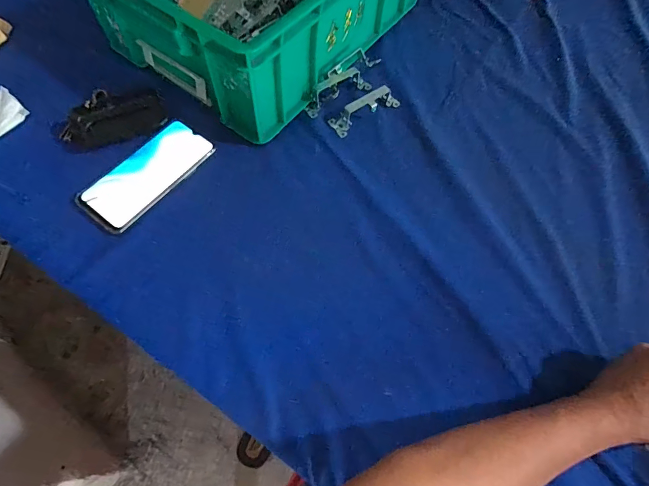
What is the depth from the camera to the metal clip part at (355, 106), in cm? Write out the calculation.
Edge pixels: (331, 128), (392, 93)
True size parallel to the image plane ≈ 9.4 cm
Apparent size = √((392 − 331)² + (128 − 93)²) = 70 px
Focal length ≈ 400 px
Distance from the camera = focal length × true size / apparent size = 400 × 9.4 / 70 = 53.7 cm
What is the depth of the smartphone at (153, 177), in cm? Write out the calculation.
Edge pixels: (93, 219), (201, 135)
True size parallel to the image plane ≈ 16.6 cm
Apparent size = √((201 − 93)² + (219 − 135)²) = 137 px
Distance from the camera = focal length × true size / apparent size = 400 × 16.6 / 137 = 48.5 cm
